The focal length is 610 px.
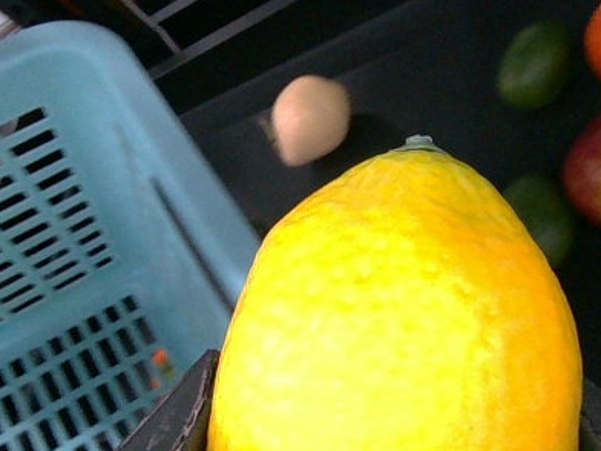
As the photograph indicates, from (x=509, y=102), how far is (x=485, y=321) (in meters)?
0.518

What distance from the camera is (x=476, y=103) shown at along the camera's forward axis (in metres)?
0.590

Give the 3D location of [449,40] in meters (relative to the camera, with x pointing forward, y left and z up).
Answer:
(0.647, -0.160, 0.197)

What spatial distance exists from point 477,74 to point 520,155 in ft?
0.381

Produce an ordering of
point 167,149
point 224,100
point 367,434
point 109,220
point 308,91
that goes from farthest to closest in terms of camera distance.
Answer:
point 224,100
point 308,91
point 109,220
point 167,149
point 367,434

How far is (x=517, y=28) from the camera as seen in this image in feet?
1.984

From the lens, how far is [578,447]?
0.075 m

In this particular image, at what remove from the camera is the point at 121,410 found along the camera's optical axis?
0.385 m

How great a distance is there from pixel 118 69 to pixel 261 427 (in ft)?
0.771

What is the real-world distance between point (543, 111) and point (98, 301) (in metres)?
0.405

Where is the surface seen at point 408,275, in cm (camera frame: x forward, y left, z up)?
(7.0, -1.2, -0.6)

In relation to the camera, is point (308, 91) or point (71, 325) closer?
point (71, 325)

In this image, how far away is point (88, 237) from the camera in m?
0.376

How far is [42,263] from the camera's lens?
37.6 cm

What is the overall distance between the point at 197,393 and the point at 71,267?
33.5cm

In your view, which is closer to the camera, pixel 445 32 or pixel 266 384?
pixel 266 384

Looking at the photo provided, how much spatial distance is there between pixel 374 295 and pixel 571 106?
0.523 m

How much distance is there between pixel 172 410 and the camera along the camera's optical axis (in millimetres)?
78

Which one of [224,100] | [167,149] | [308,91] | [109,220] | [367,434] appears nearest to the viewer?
[367,434]

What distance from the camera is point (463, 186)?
0.085 meters

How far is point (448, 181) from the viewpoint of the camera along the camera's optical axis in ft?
0.276

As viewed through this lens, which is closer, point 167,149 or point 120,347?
point 167,149

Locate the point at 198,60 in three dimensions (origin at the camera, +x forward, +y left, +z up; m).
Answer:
(0.780, 0.128, 0.208)
